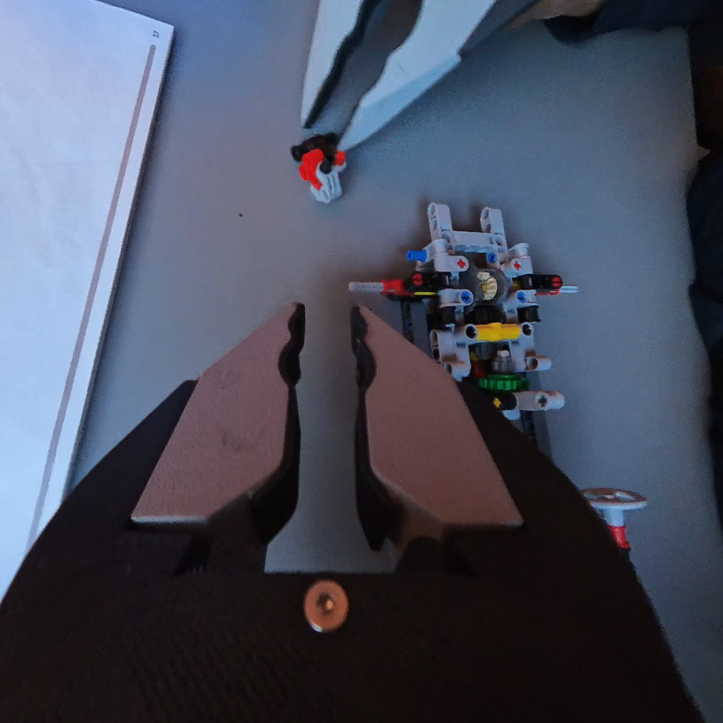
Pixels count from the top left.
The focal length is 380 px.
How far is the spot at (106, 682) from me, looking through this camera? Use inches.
Around 1.7 in

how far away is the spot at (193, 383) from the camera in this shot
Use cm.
Around 9.1 cm

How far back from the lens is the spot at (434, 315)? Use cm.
Around 17.9 cm

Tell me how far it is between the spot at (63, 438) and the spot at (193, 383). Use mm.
Around 80 mm

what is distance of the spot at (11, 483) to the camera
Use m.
Around 0.123 m

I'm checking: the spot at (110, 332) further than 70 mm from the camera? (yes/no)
Yes

